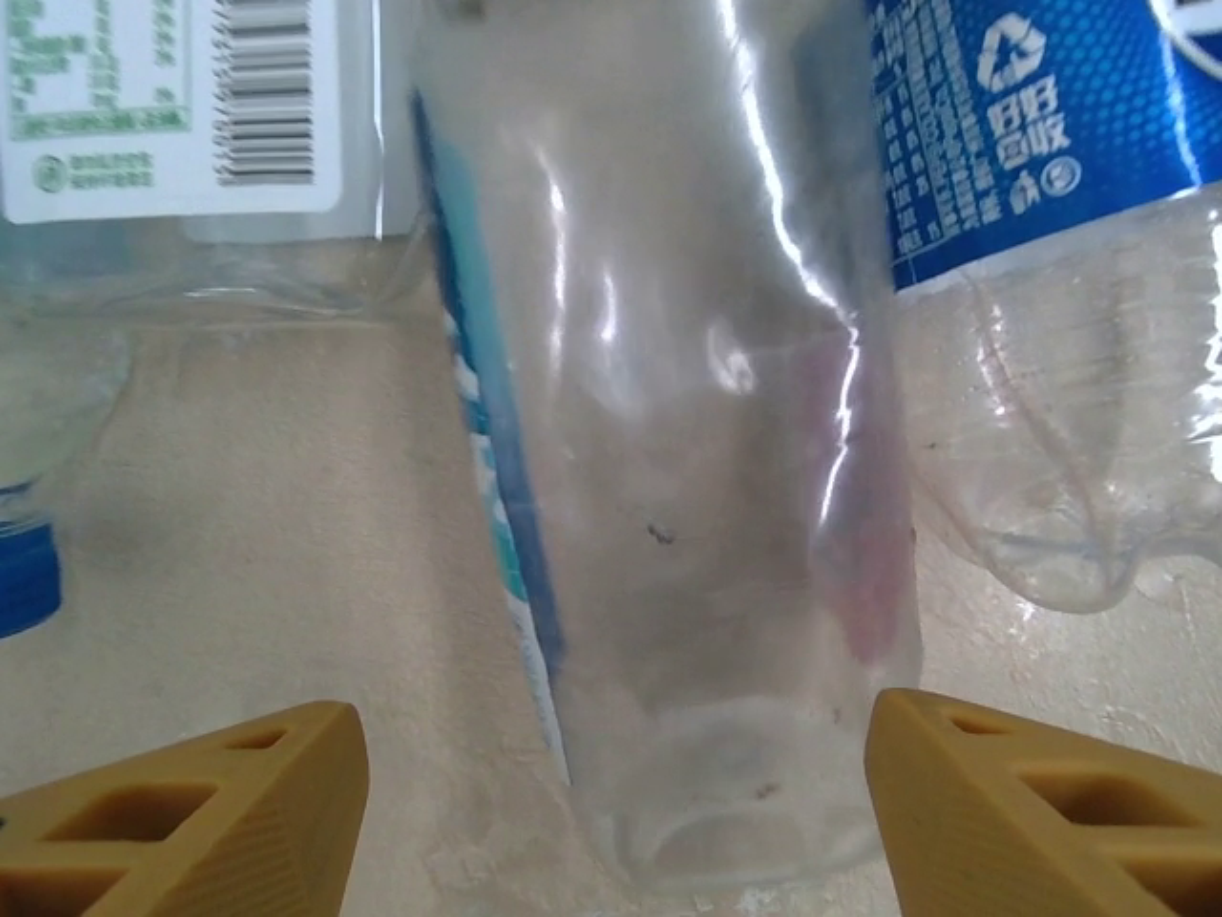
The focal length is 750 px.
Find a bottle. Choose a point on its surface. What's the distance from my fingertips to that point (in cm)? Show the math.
Where the fingertips would meet: at (609, 725), depth ≈ 9.4 cm
Bottle: at (652, 170), depth ≈ 9.0 cm
Forward = object depth − fingertip depth = 9.0 − 9.4 = -0.4 cm
Right of the fingertips ≈ 0.5 cm
Down from the fingertips ≈ -6.9 cm
Total distance = √(forward² + right² + down²) = √((-0.4)² + 0.5² + (-6.9)²) = 6.9 cm
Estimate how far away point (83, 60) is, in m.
0.102
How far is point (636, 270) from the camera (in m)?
0.091
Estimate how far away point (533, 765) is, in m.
0.150
